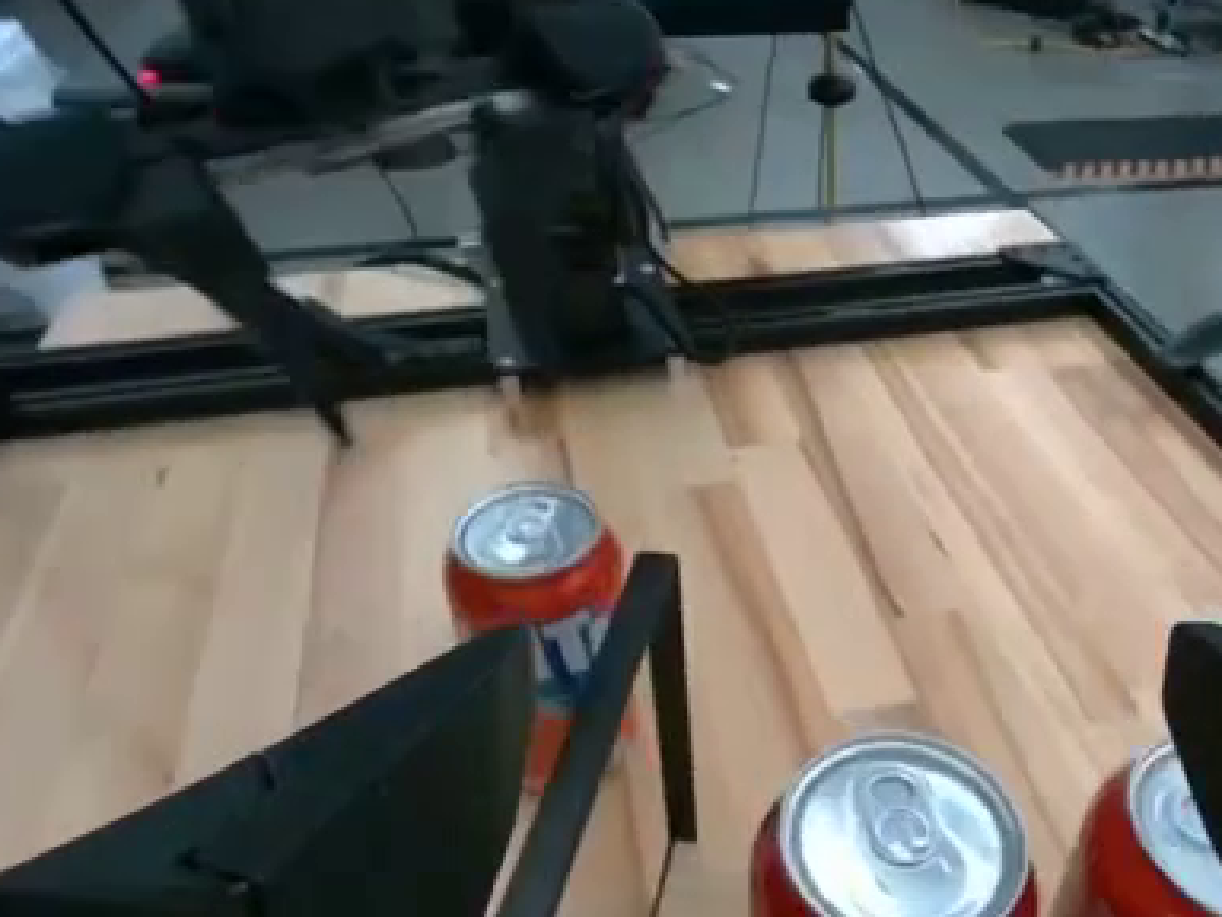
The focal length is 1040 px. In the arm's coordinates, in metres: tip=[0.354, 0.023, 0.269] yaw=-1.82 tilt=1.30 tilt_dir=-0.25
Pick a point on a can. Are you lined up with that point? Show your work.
Can: pixel (889, 848)
Where the gripper would land, going straight down: below the image
Gap right in the image ≈ 0.018 m
Gap up in the image ≈ 0.056 m
Image right, in the arm's axes = (cos(yaw), sin(yaw)) = (cos(-1.82), sin(-1.82)) = (-0.247, -0.969)
Image up, in the arm's axes = (-sin(yaw), cos(yaw)) = (0.969, -0.247)
Move = gap right × image right + gap up × image up = 0.018 × (-0.247, -0.969) + 0.056 × (0.969, -0.247) = (0.050, -0.031) m
Goal = tip + move = (0.354, 0.023) + (0.050, -0.031) = (0.404, -0.008) m
Distance to move = √(0.050² + (-0.031)²) = 0.059 m
Lined up (within 0.02 m)? 0.059 ≥ 0.02, so no
